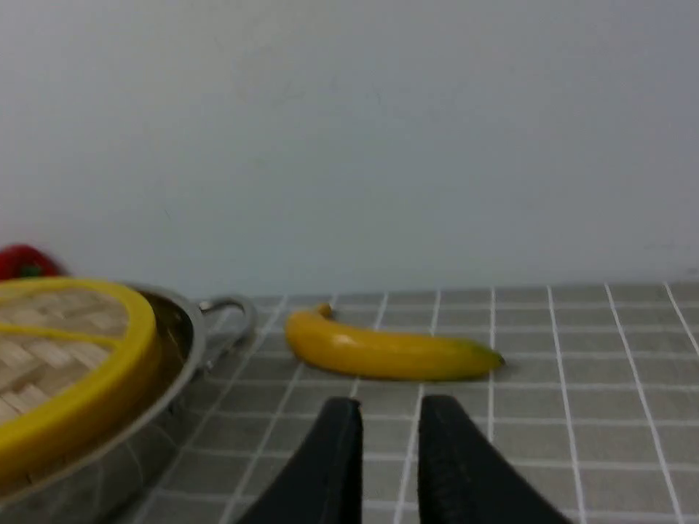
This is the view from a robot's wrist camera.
Q1. Please compare the spot at (435,267) and the spot at (320,363) and say which is nearer to the camera.
[A] the spot at (435,267)
[B] the spot at (320,363)
A1. B

Q2. Please compare the spot at (469,290) and the spot at (16,494) and say which is nearer to the camera.
[A] the spot at (469,290)
[B] the spot at (16,494)
A2. B

Q3. Please compare the spot at (638,54) and the spot at (429,194) and say which is nearer to the camera.
[A] the spot at (429,194)
[B] the spot at (638,54)
A3. B

Q4. What's the length of the vector from the spot at (638,54) to the spot at (320,363)?
[A] 31.7 cm
[B] 19.2 cm
A4. A

Q5. Guess how far the spot at (301,340) is from the lens.
[A] 25.5 cm
[B] 47.0 cm
A5. B

Q6. The spot at (435,267) is how far from the spot at (429,194)?
[A] 28.4 cm
[B] 3.3 cm
[C] 6.8 cm
[D] 13.9 cm
A6. C

Q7. I'd like to know the distance between the spot at (469,290) and the spot at (301,340).
[A] 32.4 cm
[B] 5.1 cm
[C] 17.5 cm
[D] 9.5 cm
A7. C

